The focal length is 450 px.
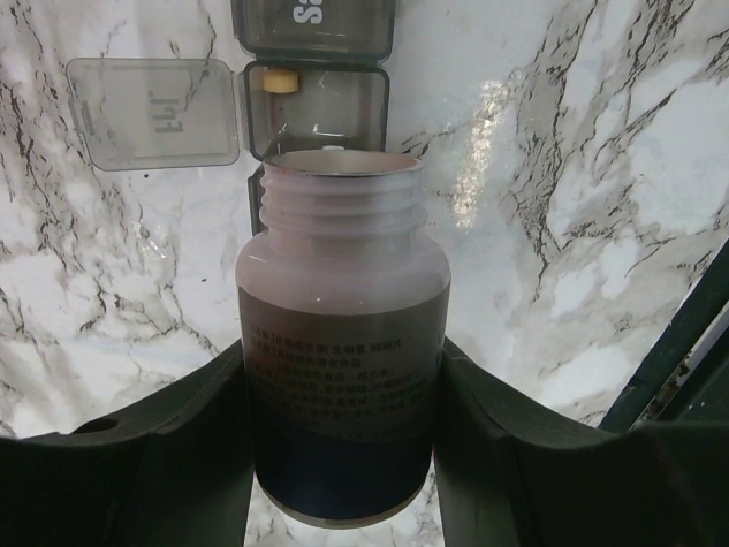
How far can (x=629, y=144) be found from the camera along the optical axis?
14.7 cm

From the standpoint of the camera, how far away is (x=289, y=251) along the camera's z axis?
0.305 feet

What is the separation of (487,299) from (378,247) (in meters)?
0.103

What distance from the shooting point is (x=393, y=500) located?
0.109 metres

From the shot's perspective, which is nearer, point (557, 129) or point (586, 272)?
point (557, 129)

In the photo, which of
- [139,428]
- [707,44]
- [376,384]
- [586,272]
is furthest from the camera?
[586,272]

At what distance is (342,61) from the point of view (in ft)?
0.372

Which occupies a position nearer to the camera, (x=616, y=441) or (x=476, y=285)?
(x=616, y=441)

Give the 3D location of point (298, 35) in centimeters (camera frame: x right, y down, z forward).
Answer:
(-1.6, -5.8, 11.1)

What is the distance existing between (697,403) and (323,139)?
21.5cm

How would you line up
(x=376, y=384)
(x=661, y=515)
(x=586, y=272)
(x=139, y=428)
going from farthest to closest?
(x=586, y=272) > (x=376, y=384) > (x=139, y=428) > (x=661, y=515)

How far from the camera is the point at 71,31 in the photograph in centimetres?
13.2

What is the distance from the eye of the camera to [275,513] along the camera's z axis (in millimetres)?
268

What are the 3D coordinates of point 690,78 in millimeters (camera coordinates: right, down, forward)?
(99, -59, 136)

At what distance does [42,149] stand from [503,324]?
18.2cm

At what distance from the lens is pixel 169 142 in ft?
0.398

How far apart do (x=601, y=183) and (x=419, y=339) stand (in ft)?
0.330

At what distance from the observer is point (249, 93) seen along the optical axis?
12.1 cm

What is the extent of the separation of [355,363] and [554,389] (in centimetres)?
15.2

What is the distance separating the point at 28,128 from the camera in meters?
0.147

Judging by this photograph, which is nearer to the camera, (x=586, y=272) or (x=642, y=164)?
(x=642, y=164)

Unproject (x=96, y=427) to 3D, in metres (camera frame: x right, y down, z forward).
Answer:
(-0.043, 0.024, 0.071)

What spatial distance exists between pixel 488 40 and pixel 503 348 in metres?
0.121
